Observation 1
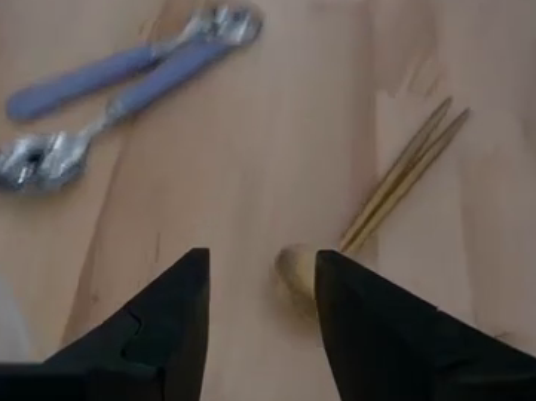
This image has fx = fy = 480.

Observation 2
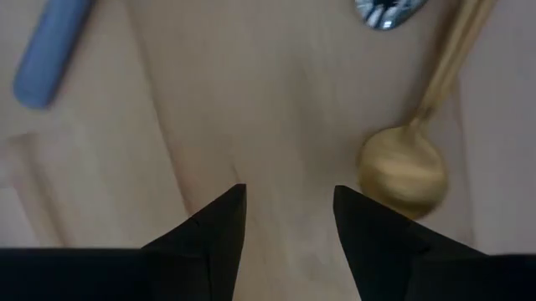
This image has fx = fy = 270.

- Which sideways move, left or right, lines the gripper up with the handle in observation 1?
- left
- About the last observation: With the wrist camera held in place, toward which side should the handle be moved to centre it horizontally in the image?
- right
